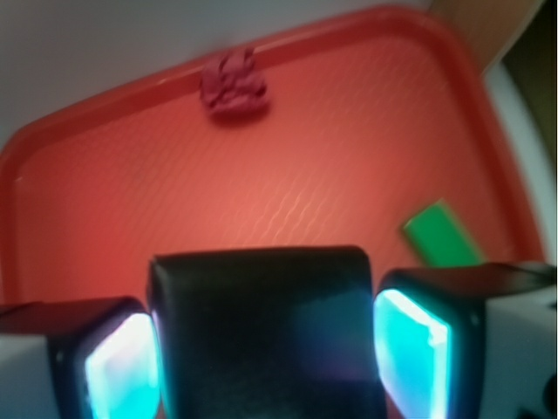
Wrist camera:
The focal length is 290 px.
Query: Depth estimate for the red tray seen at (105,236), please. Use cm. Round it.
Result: It's roughly 22cm from the lens.
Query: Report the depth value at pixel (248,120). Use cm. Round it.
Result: I'd estimate 23cm.
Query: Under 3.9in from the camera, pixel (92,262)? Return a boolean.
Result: false
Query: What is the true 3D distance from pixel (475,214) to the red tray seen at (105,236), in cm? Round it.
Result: It comes to 28cm.
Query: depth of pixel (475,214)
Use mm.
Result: 195mm, roughly.
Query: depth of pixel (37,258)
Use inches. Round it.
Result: Looks like 9in.
